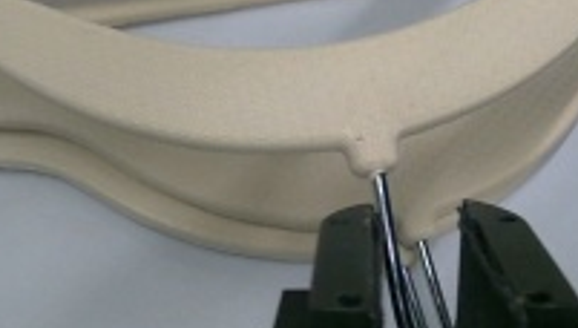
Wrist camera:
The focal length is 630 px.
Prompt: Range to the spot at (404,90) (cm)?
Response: 9.2 cm from the camera.

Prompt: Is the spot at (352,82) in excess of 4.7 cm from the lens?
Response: Yes

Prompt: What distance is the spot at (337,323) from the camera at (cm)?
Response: The spot at (337,323) sits about 7.2 cm away.

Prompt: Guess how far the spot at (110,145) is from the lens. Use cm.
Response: Around 13.2 cm.

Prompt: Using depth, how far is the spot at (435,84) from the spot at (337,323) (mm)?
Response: Around 40 mm, point to point.

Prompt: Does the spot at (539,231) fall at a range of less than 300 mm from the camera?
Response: Yes

